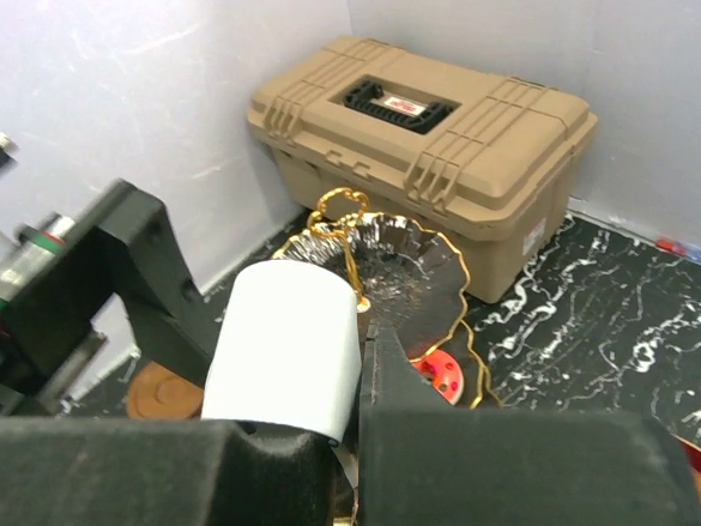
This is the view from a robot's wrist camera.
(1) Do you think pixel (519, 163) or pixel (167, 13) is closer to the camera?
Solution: pixel (519, 163)
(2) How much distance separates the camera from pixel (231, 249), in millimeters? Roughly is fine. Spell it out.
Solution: eight hundred ninety-six millimetres
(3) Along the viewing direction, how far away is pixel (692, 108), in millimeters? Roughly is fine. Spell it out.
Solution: five hundred ninety-six millimetres
